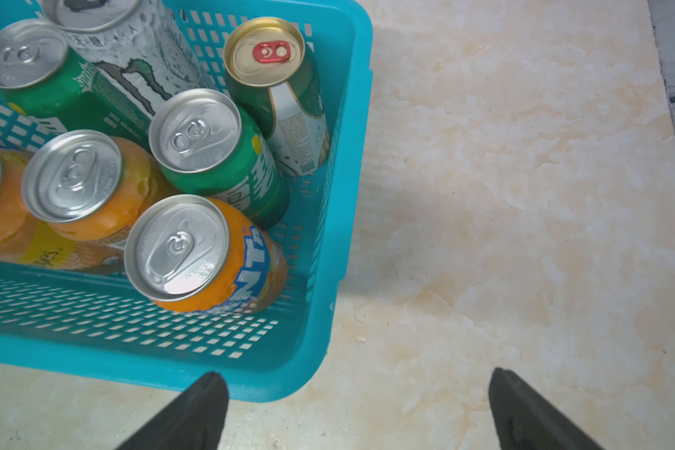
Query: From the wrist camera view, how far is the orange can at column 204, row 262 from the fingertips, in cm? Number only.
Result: 9.9
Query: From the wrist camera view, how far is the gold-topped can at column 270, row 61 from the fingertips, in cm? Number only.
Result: 17.6
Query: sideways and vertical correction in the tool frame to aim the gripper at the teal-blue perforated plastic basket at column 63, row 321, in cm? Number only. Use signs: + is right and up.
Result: -18.8, -4.5
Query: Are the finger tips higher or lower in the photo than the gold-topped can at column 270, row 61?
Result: lower
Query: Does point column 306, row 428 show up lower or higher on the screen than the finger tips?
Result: lower
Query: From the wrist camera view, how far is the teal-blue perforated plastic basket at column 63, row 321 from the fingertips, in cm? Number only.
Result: 20.3
